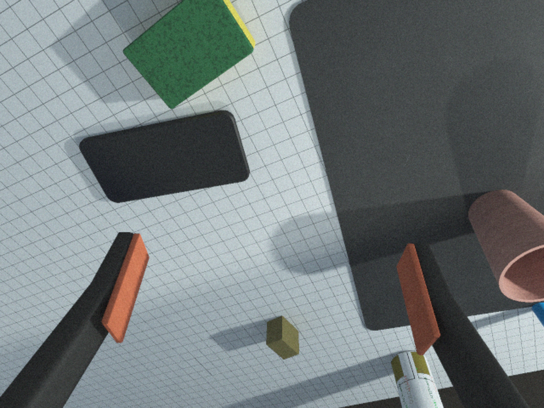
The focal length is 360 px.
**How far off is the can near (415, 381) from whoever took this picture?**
I'd say 51.0 centimetres.

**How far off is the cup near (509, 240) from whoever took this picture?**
I'd say 32.2 centimetres.

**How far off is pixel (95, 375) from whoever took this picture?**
I'd say 61.9 centimetres.

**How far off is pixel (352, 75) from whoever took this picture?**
I'd say 31.6 centimetres.

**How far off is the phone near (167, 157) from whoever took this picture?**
I'd say 36.2 centimetres.

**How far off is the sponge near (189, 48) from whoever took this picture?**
I'd say 28.2 centimetres.

